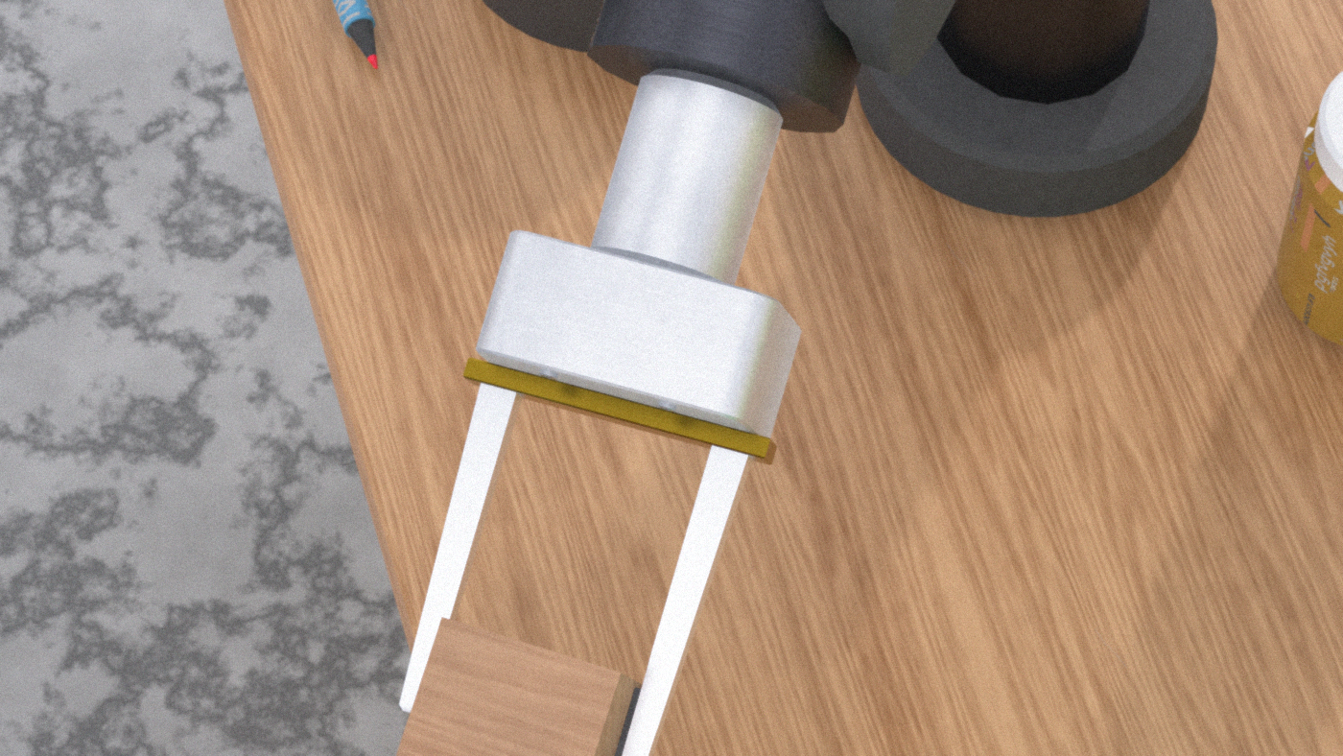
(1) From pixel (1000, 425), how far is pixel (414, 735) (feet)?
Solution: 1.2 feet.
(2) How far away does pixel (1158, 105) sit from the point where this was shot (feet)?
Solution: 4.9 feet.
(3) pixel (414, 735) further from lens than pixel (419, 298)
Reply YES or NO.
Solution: NO.
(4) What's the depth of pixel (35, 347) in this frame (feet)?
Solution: 7.4 feet.
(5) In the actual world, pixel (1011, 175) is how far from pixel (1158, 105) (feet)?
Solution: 0.2 feet.
